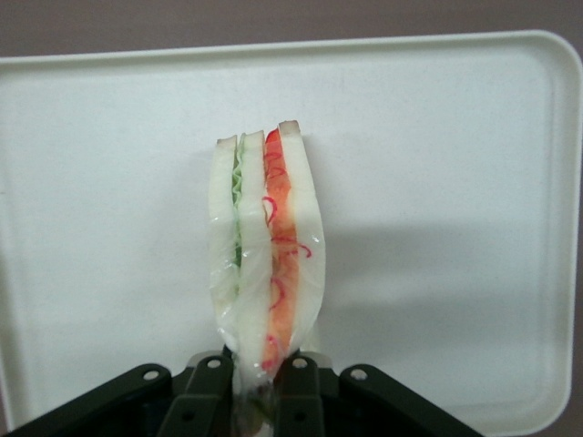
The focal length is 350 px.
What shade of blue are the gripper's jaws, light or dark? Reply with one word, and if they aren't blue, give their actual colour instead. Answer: Black
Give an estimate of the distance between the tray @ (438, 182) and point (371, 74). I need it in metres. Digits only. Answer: 0.081
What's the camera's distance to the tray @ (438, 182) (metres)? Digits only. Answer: 0.229
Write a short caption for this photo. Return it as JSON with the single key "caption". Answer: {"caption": "A gripper's jaws at a wrapped sandwich above a white tray"}
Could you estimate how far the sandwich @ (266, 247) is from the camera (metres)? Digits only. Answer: 0.131
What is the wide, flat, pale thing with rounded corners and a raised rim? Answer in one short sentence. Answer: It is a white tray.
